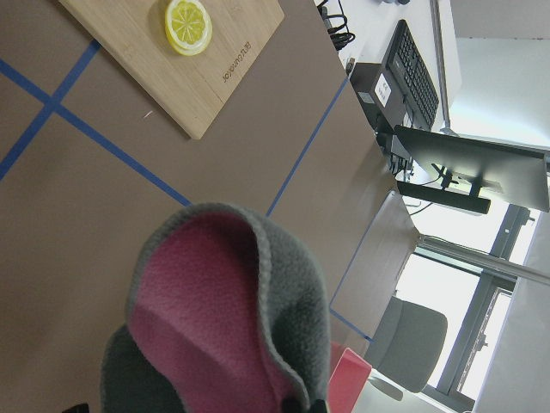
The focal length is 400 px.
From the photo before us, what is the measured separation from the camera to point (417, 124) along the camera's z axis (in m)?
1.377

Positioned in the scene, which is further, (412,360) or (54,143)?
(412,360)

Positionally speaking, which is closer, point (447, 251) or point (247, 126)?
point (247, 126)

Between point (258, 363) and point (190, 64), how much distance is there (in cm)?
41.3

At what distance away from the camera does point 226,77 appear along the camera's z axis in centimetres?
54.6

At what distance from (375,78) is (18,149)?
31.39 inches

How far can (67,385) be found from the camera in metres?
0.503

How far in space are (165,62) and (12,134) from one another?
182mm

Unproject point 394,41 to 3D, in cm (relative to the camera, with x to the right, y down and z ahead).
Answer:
(32.6, -45.6, 109.0)

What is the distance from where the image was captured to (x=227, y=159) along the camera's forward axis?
0.610 metres

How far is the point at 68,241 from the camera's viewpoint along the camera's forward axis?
0.455 metres

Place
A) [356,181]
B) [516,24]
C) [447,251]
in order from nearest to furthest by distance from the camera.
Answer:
[356,181] → [447,251] → [516,24]

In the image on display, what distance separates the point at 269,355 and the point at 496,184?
1024mm

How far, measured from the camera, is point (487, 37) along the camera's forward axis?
205.3cm

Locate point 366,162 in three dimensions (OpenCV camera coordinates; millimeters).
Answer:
(218, -112, 957)

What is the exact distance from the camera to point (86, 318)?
49.9cm

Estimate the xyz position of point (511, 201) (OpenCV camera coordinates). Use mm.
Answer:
(647, -19, 1093)

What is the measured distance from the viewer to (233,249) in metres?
0.189

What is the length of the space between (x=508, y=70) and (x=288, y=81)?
1992 millimetres

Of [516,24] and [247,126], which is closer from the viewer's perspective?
[247,126]

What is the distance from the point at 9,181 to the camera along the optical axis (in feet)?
1.293

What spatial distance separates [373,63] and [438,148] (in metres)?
0.260

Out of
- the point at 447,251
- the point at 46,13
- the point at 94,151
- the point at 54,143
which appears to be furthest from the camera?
the point at 447,251
